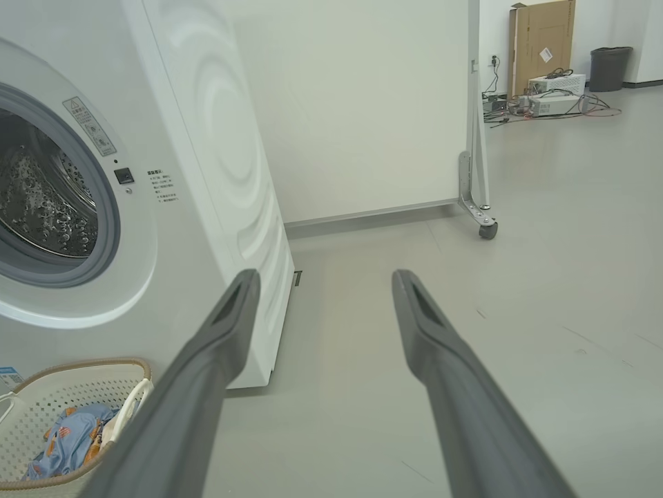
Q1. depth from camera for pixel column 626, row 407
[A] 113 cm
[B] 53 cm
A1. [B]

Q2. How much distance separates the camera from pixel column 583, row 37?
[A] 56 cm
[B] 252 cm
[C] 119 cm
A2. [B]

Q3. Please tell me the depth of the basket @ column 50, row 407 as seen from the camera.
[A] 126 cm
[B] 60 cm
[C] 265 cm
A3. [B]

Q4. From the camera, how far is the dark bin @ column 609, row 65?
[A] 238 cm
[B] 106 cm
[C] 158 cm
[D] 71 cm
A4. [A]

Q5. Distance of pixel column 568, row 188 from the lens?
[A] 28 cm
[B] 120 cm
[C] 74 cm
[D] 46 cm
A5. [B]

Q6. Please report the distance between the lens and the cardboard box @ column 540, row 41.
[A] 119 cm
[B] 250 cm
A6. [B]

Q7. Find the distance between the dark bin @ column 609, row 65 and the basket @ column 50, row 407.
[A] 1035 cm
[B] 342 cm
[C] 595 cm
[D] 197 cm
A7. [B]

